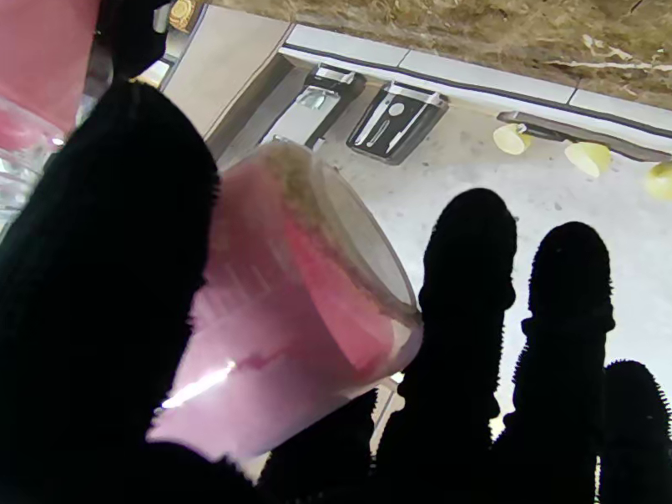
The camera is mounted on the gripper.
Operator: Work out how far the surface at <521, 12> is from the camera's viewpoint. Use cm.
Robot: 39
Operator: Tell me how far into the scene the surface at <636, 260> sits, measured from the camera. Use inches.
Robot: 14
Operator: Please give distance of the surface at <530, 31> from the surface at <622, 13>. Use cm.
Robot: 9
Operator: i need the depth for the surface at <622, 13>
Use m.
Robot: 0.33
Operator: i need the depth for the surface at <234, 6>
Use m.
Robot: 0.75
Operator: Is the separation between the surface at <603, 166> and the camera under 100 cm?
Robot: Yep.
